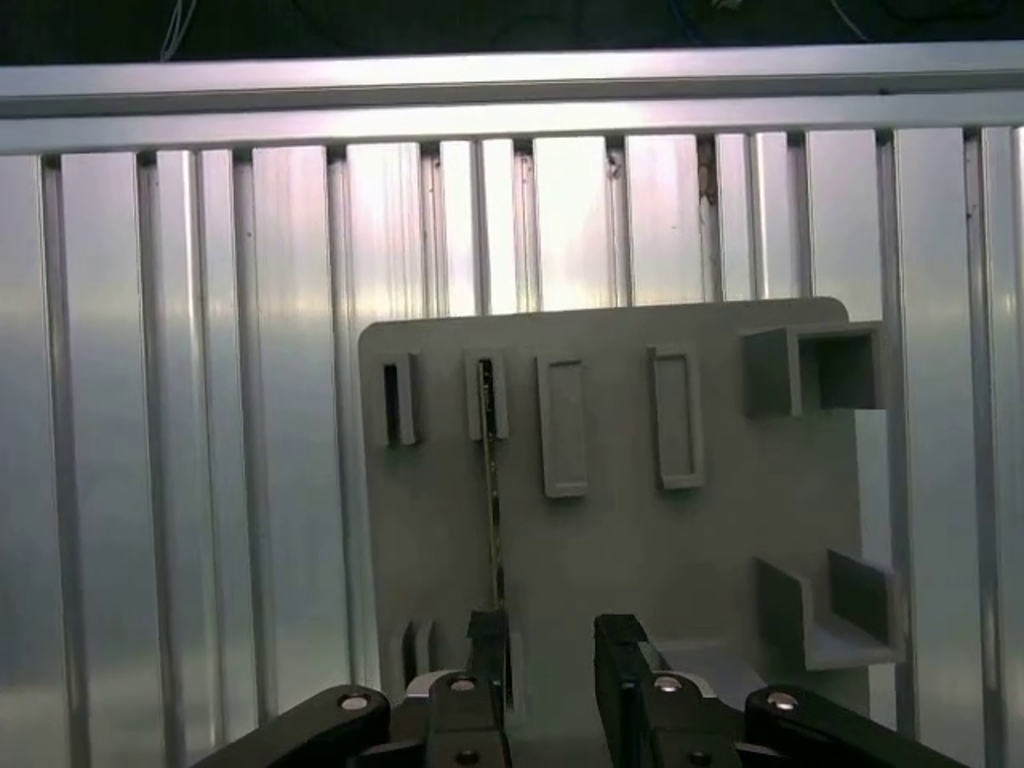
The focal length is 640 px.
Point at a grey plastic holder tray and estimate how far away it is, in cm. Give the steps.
Pixel: (677, 440)
Edge pixels: (374, 551), (857, 519)
Size in pixels = √((857 - 374)² + (551 - 519)²) = 484 px
Physical size ≈ 20.4 cm
Depth = focal length · physical size / size in pixels = 640 · 20.4 / 484 = 27.0 cm
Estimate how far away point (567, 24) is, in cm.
111.3
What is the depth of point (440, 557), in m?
0.262
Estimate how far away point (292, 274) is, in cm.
26.9
